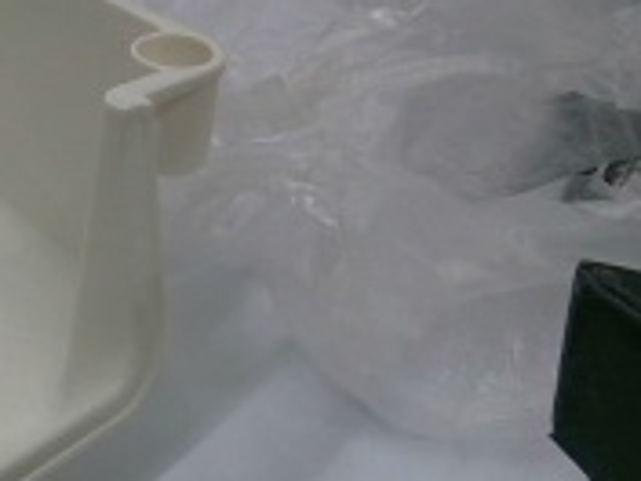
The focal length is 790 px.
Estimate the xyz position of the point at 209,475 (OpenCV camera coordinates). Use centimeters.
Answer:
(-2.5, 5.3, 17.5)

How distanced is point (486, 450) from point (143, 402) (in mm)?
84

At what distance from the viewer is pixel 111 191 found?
5.65 inches

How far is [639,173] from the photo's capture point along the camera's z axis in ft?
0.753

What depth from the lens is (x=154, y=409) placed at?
0.610ft

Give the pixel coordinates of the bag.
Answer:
(551,151)

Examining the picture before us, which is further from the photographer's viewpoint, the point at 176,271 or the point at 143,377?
the point at 176,271

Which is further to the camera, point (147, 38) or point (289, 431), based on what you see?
point (289, 431)

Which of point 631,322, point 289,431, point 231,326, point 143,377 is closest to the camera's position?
point 631,322

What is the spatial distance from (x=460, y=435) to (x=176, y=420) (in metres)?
0.070

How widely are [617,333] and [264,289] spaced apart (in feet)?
0.492

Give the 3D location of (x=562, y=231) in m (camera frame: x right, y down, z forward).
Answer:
(0.056, -0.002, 0.198)

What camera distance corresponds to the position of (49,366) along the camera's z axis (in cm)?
18.6

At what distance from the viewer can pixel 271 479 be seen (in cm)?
17.8

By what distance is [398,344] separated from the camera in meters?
0.206

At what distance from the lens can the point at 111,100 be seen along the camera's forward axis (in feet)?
0.447

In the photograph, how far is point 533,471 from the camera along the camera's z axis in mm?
198

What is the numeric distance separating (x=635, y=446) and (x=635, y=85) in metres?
0.164
